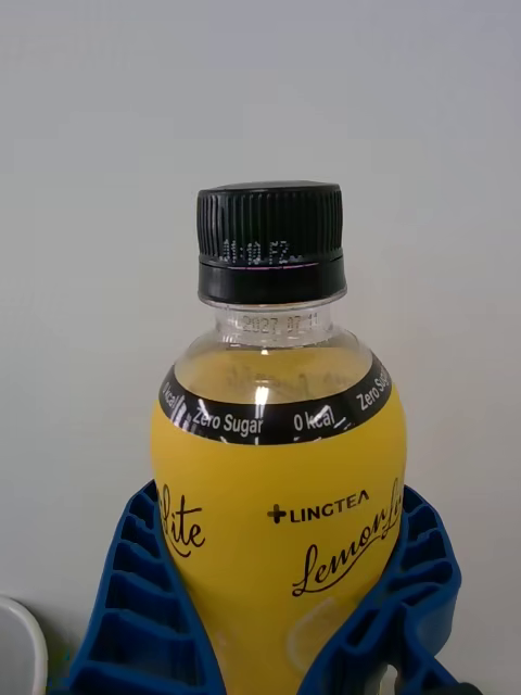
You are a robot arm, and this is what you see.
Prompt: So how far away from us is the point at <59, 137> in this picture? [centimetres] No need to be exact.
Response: 19 centimetres

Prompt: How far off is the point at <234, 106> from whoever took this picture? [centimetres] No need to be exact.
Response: 18 centimetres

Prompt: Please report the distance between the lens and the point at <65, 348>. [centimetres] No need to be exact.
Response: 22 centimetres

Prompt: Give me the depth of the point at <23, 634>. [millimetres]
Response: 245 millimetres

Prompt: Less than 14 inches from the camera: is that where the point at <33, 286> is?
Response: yes

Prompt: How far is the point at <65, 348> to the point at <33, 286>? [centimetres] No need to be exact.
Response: 3 centimetres

